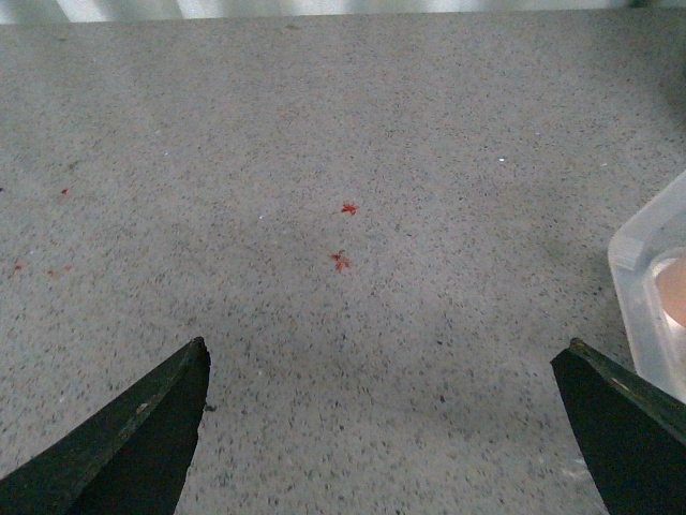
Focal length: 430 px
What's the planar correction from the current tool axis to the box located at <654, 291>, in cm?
right 15.4 cm, then down 5.3 cm
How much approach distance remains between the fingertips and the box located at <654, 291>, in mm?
about 106 mm
